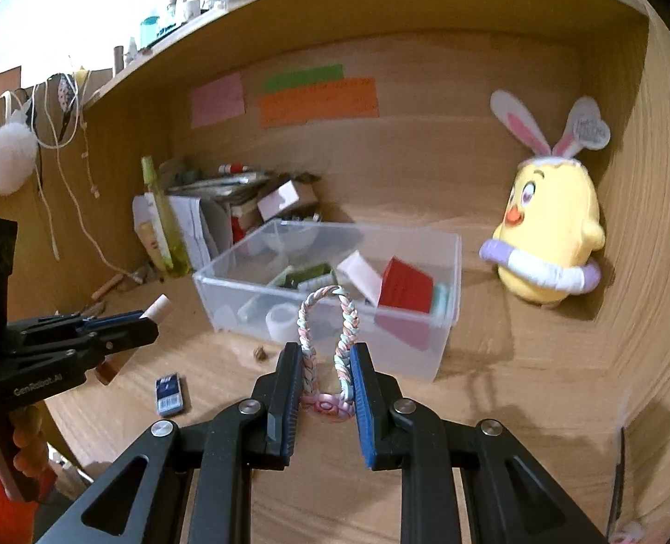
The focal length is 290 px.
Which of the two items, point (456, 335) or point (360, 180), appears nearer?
point (456, 335)

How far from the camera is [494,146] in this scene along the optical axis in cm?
33.7

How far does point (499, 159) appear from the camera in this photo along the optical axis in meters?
0.343

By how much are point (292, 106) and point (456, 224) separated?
1.075 ft

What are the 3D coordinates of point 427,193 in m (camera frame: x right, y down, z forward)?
(0.142, -0.121, 0.415)

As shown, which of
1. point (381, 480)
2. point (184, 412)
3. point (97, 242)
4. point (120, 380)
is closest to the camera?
point (381, 480)

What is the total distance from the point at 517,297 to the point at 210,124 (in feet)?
1.990

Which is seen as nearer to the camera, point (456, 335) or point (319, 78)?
point (456, 335)

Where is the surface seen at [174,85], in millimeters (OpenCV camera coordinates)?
(-311, -376, 412)

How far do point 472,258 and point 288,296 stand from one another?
0.313m

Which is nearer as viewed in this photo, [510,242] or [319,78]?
[510,242]

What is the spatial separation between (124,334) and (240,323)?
0.521 feet

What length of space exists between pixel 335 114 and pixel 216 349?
1.234 ft

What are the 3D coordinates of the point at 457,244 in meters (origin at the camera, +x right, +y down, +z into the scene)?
(0.134, -0.030, 0.292)

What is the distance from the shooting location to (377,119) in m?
0.384

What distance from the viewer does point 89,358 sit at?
0.110 m

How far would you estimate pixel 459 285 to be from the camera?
8.88 inches

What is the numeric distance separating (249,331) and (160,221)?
0.262 meters

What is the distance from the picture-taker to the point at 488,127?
1.073 feet

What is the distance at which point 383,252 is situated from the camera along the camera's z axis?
35.9cm

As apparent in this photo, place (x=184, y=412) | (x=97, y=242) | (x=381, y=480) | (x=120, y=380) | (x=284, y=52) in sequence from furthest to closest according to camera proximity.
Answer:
(x=97, y=242) > (x=284, y=52) > (x=120, y=380) > (x=184, y=412) > (x=381, y=480)

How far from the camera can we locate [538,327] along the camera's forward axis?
0.860 feet

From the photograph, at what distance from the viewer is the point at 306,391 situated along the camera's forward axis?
110 mm
